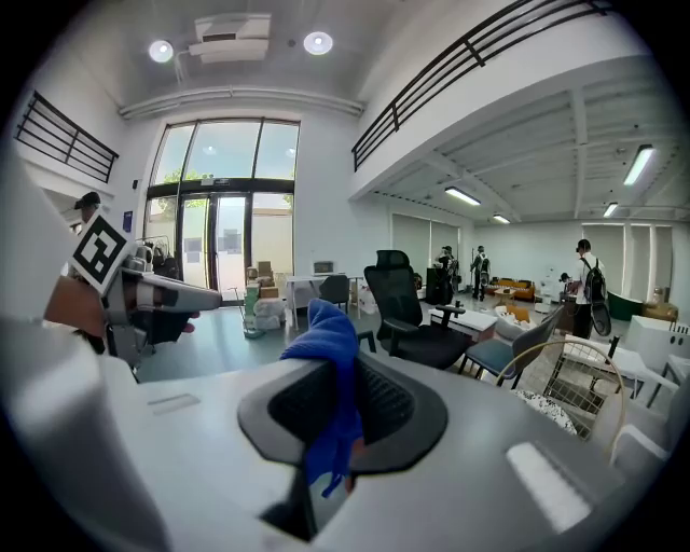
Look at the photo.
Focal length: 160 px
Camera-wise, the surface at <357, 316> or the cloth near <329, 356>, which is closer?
The cloth near <329, 356>.
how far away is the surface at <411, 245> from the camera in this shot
14.2 ft.
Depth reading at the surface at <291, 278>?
7.6 ft.
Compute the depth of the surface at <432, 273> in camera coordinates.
13.7 ft.
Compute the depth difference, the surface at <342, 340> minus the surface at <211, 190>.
-8.1 ft.
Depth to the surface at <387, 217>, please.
12.6 ft.
